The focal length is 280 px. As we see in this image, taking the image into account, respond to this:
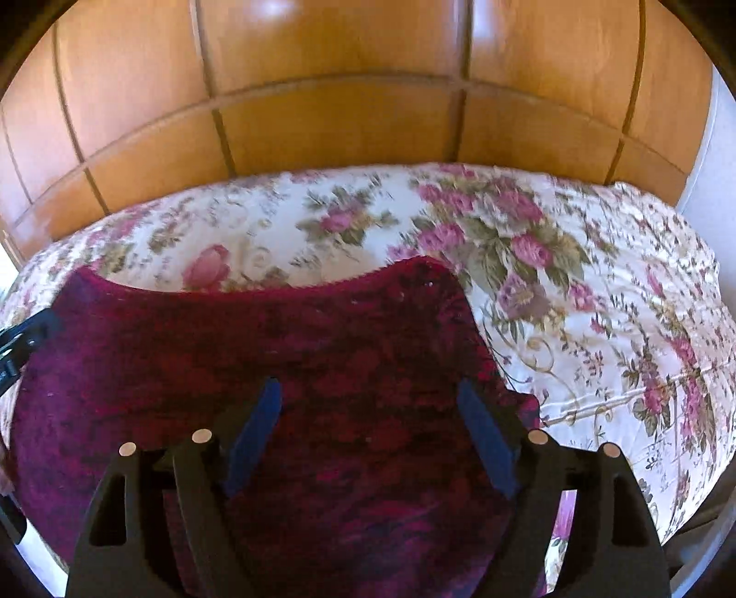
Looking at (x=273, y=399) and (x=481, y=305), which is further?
(x=481, y=305)

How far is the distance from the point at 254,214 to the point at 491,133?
0.401 meters

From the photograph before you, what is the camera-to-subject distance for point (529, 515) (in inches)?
1.67

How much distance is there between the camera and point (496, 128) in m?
0.370

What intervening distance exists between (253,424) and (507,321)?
0.675 feet

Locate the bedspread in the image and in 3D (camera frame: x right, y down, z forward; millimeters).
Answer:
(598, 299), at (253, -9, 229)

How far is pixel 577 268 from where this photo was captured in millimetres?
255

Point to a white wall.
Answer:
[717,183]

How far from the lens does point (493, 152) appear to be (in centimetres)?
40.7

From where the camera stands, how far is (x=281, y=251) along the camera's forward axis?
0.263m

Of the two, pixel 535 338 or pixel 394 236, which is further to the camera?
pixel 394 236

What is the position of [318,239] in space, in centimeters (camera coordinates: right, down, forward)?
(-4.5, -6.8, 27.1)

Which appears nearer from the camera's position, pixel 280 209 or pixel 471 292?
pixel 471 292

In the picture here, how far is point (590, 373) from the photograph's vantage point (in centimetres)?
17.8

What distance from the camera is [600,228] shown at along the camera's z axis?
30.0 centimetres

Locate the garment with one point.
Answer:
(275,349)

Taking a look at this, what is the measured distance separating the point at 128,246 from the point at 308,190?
0.282 metres

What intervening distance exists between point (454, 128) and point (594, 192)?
0.944ft

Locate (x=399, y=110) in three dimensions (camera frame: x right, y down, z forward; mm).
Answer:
(55, -308, 360)

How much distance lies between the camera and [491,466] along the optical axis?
75mm
